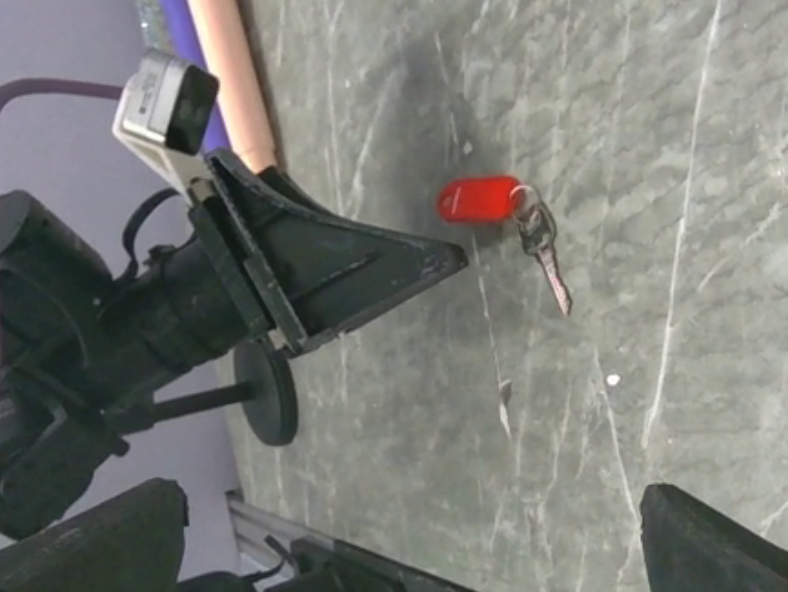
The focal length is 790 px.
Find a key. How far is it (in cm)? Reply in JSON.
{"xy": [535, 221], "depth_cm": 37.1}
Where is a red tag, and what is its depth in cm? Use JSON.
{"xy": [475, 201], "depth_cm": 38.3}
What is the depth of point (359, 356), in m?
0.557
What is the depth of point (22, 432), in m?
0.389
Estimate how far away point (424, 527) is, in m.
0.533
